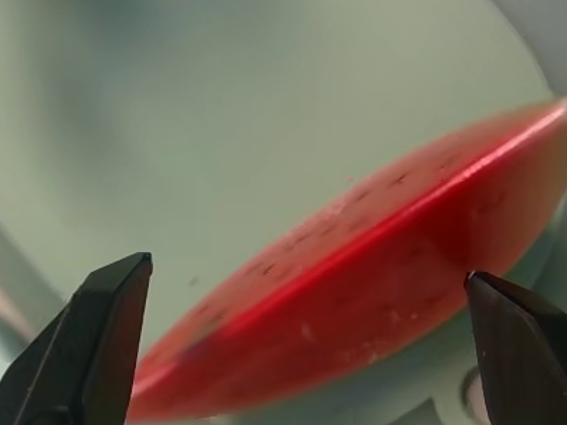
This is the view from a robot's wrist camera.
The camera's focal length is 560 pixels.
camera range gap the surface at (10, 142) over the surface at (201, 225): 41 mm
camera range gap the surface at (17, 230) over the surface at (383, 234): 125 mm
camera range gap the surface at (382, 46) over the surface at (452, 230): 65 mm
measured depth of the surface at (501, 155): 101 mm
